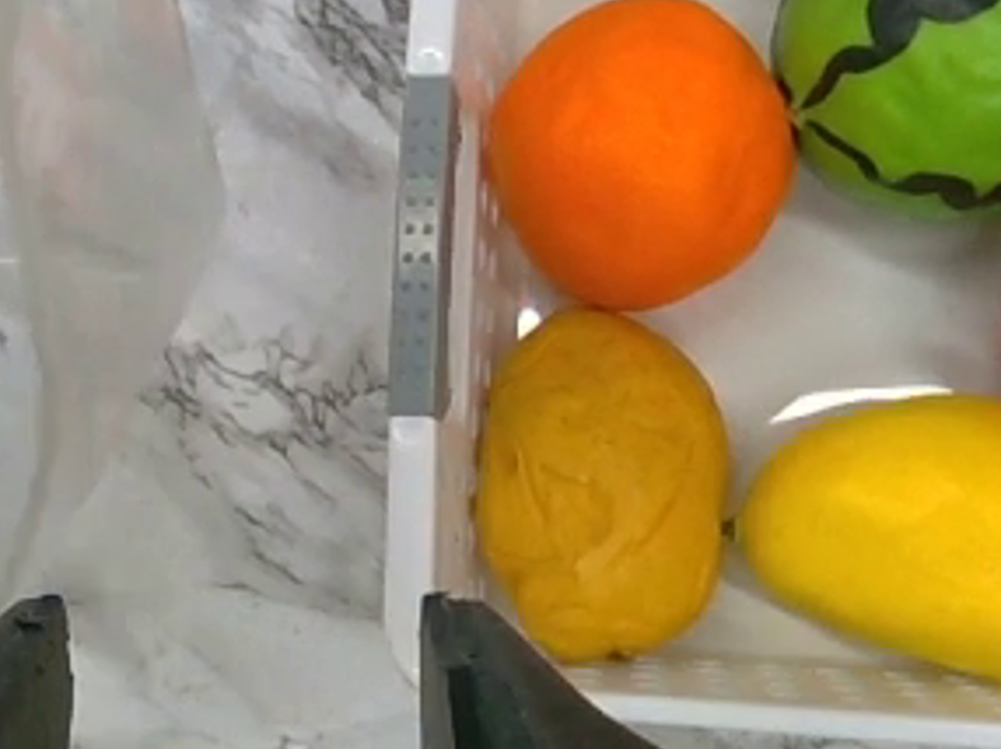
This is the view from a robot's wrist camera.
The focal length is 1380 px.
[INFO] the orange fruit located at (638, 131) width across: 6.9cm
[INFO] the orange fruit located at (638, 131) / the green striped fruit located at (960, 33) distance: 7.0cm
[INFO] distance from camera to the orange fruit located at (638, 131): 30.9cm
